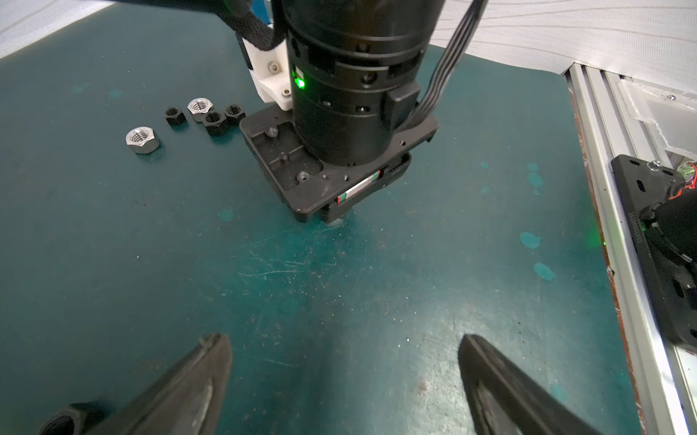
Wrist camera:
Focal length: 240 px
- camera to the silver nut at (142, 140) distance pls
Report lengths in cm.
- Around 23.5cm.
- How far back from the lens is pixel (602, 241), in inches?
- Around 9.1in.
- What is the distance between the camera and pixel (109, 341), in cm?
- Around 16.0cm.
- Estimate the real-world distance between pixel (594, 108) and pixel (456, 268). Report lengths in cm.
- Around 33.7cm.
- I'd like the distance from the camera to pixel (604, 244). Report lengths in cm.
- Around 23.1cm.
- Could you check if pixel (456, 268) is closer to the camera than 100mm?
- No.
